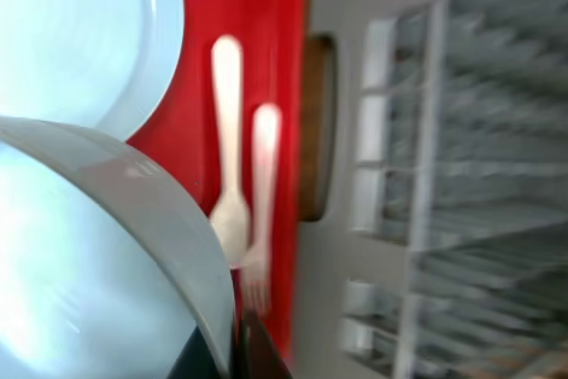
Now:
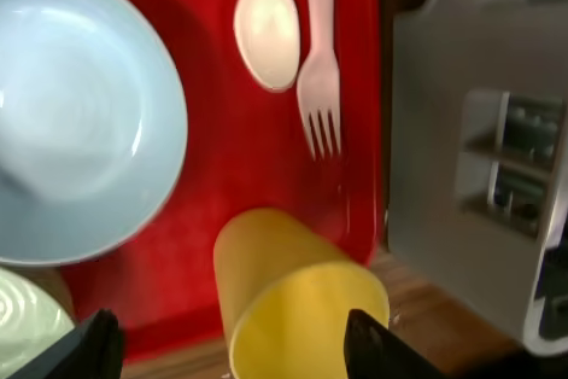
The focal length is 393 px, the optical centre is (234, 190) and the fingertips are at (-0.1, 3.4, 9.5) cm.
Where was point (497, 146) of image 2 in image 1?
[368, 317]
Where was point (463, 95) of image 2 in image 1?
[346, 282]
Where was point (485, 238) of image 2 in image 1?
[362, 378]
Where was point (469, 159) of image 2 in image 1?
[351, 324]
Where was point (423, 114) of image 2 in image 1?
[319, 288]
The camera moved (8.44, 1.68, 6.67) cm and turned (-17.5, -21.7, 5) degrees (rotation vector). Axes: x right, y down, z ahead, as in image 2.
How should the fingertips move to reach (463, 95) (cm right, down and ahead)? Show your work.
Match in image 1: (346, 282)
Lens distortion: small
Without the rotation = (346, 282) rotated by (17.5, 21.7, -5) degrees = (536, 146)
Shift in x = 536 - 463 = 73 px
Pixels from centre = 536 - 234 = 302 px
Depth = (focal length * move right - pixels from centre * move ahead) / shift = (393 * 8.44 - 302 * 6.67) / 73 = (3316.92 - 2014.34) / 73 = 1302.58 / 73 = 17.8 cm
Right of the camera: about 10.5 cm
Down from the camera: about -4.4 cm
Offset = (right, down, depth) - fingertips = (10.5, -4.4, 17.8) - (-0.1, 3.4, 9.5) = (10.6, -7.8, 8.3) cm
If I closed now, would that point be between the fingertips? no
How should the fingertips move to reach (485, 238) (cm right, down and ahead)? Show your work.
Match in image 1: (362, 378)
Lens distortion: small
Without the rotation = (362, 378) rotated by (17.5, 21.7, -5) degrees = (550, 250)
Shift in x = 550 - 485 = 65 px
Pixels from centre = 550 - 234 = 316 px
Depth = (focal length * move right - pixels from centre * move ahead) / shift = (393 * 8.44 - 316 * 6.67) / 65 = (3316.92 - 2107.72) / 65 = 1209.2 / 65 = 18.6 cm
Right of the camera = (x - centre x) * depth / focal length = (485 - 234) * 18.6 / 393 = 11.9 cm
Down from the camera = (y - centre y) * depth / focal length = (238 - 190) * 18.6 / 393 = 2.3 cm
Offset = (right, down, depth) - fingertips = (11.9, 2.3, 18.6) - (-0.1, 3.4, 9.5) = (12.0, -1.1, 9.1) cm
If I closed now, would that point be between the fingertips? no
